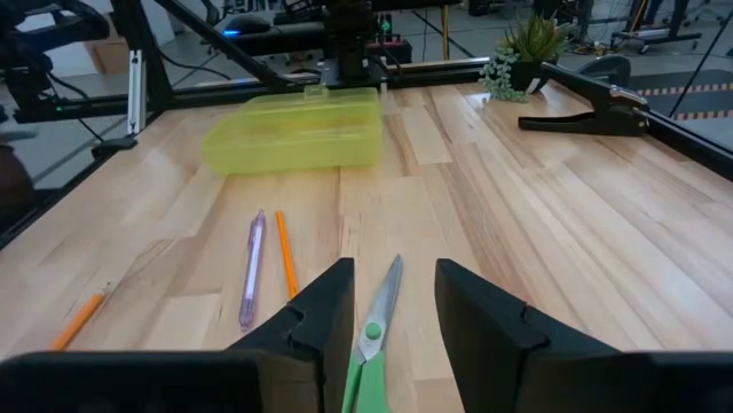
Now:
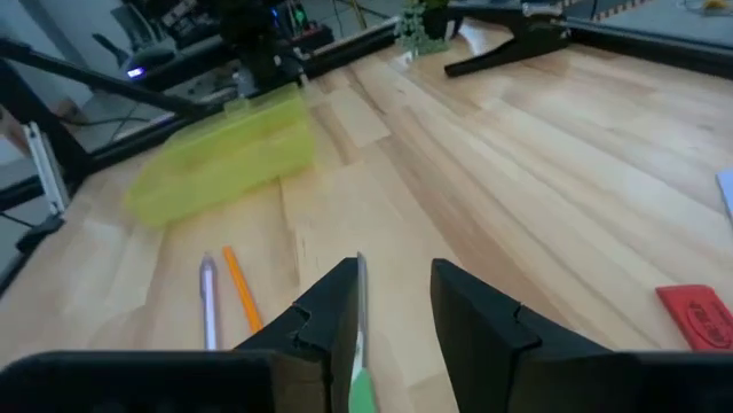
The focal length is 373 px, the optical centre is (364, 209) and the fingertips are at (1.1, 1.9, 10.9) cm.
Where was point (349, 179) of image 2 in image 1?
[405, 189]
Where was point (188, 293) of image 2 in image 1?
[237, 238]
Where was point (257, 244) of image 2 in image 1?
[307, 219]
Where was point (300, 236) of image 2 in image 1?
[348, 225]
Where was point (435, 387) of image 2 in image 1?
[441, 387]
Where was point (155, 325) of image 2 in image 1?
[202, 256]
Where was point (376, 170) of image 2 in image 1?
[431, 189]
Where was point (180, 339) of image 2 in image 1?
[222, 275]
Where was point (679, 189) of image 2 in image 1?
[711, 296]
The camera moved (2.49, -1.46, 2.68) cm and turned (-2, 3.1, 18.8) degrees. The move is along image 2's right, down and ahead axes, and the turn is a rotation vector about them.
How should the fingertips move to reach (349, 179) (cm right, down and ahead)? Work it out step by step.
Match in image 1: (405, 189)
Lens distortion: small
With the camera's turn undone = (405, 189) rotated by (2, -3.1, -18.8) degrees = (374, 167)
Shift in x = 374 - 349 = 25 px
Pixels from centre = 374 - 364 = 10 px
Depth = (focal length * move right - pixels from centre * move ahead) / shift = (373 * 2.49 - 10 * 2.68) / 25 = (928.77 - 26.8) / 25 = 901.97 / 25 = 36.1 cm
Right of the camera = (x - centre x) * depth / focal length = (349 - 364) * 36.1 / 373 = -1.5 cm
Down from the camera = (y - centre y) * depth / focal length = (179 - 209) * 36.1 / 373 = -2.9 cm
From the fingertips = (right, down, depth) - fingertips = (-1.5, -2.9, 36.1) - (1.1, 1.9, 10.9) = (-2.6, -4.8, 25.2) cm
Between the fingers? no
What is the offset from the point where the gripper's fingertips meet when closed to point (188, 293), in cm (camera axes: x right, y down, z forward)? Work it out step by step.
Match in image 1: (237, 238)
Lens distortion: small
With the camera's turn undone = (237, 238) rotated by (2, -3.1, -18.8) degrees = (229, 269)
Shift in x = 229 - 188 = 41 px
Pixels from centre = 229 - 364 = -135 px
Depth = (focal length * move right - pixels from centre * move ahead) / shift = (373 * 2.49 - (-135) * 2.68) / 41 = (928.77 - (-361.8)) / 41 = 1290.57 / 41 = 31.5 cm
Right of the camera = (x - centre x) * depth / focal length = (188 - 364) * 31.5 / 373 = -14.9 cm
Down from the camera = (y - centre y) * depth / focal length = (293 - 209) * 31.5 / 373 = 7.1 cm
From the fingertips = (right, down, depth) - fingertips = (-14.9, 7.1, 31.5) - (1.1, 1.9, 10.9) = (-16.0, 5.2, 20.6) cm
Between the fingers? no
